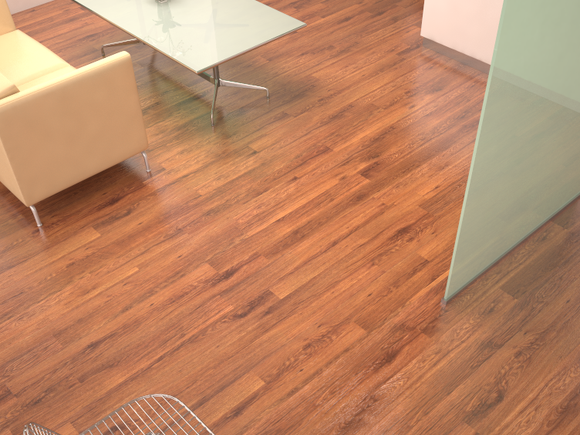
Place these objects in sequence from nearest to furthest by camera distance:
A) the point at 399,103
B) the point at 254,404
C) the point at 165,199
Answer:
the point at 254,404
the point at 165,199
the point at 399,103

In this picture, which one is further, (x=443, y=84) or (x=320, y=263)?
(x=443, y=84)

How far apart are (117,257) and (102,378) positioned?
0.86 meters

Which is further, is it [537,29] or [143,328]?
[143,328]

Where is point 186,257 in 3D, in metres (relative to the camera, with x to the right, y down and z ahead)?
(-0.59, 0.23, 3.86)

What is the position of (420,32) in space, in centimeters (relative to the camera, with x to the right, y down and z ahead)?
(110, -155, 592)

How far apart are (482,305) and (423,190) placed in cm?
99

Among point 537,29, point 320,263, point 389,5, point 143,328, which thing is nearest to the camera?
point 537,29

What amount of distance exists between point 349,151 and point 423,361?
5.88 feet

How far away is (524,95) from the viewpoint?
9.80 feet

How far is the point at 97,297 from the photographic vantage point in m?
3.64

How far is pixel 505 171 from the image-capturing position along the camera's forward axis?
128 inches

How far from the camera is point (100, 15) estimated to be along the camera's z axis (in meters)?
4.97

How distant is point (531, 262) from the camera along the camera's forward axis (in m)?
3.76

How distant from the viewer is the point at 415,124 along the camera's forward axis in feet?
15.9

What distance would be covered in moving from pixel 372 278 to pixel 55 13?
14.0 ft

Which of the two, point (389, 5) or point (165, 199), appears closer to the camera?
point (165, 199)

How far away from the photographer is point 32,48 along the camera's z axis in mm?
4910

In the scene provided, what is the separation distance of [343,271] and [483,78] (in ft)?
7.82

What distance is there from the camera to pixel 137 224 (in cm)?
409

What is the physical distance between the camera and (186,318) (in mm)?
3504

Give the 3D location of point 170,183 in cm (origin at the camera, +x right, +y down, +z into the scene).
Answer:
(-76, -21, 439)

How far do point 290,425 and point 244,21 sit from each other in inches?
116
